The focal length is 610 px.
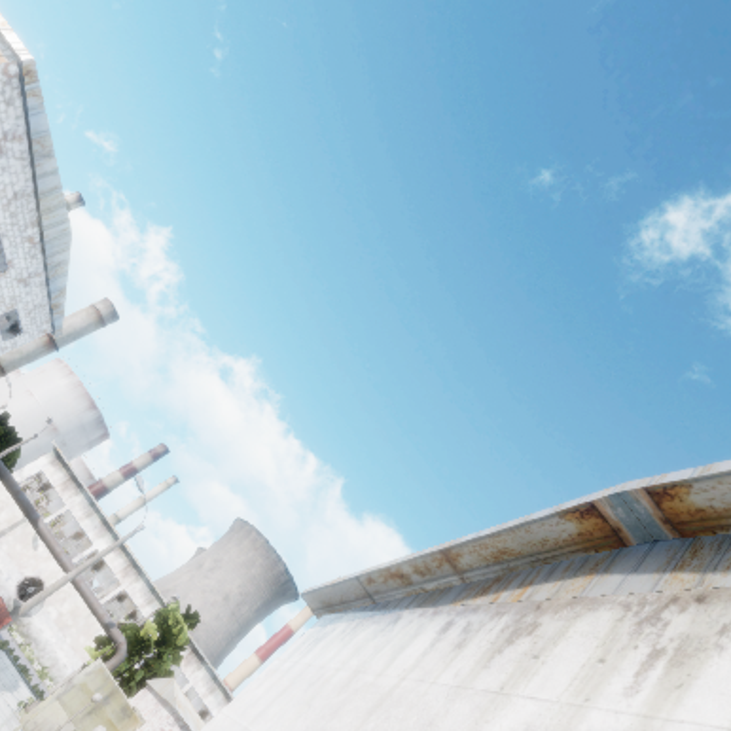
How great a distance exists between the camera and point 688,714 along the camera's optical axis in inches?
151

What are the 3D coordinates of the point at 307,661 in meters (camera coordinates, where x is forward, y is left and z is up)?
(10.28, 1.02, -5.17)

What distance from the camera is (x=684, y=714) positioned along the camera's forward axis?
151 inches

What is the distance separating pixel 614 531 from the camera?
6.47 m

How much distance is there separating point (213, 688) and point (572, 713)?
52771 mm

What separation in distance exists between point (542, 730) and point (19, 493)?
34.4 metres

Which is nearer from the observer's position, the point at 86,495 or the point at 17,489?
the point at 17,489

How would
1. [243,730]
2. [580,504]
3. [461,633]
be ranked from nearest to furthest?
1. [580,504]
2. [461,633]
3. [243,730]

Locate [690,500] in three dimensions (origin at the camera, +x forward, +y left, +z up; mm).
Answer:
(5546, -2921, -1241)

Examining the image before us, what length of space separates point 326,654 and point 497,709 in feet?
17.6

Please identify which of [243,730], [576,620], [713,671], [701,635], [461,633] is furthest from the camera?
[243,730]

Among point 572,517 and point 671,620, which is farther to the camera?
point 572,517

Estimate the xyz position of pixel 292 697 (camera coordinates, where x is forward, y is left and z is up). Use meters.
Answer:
(9.09, 1.14, -5.14)

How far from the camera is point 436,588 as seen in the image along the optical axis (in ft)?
30.3

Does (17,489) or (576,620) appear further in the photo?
(17,489)

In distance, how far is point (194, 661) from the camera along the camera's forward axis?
162 feet

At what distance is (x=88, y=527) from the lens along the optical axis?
49993mm

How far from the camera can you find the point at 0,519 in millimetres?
47673

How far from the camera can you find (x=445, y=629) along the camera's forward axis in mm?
7595

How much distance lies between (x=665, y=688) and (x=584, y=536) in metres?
2.66

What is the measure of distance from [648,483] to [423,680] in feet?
10.7

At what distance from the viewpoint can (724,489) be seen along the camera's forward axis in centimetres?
520

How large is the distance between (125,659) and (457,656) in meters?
34.2
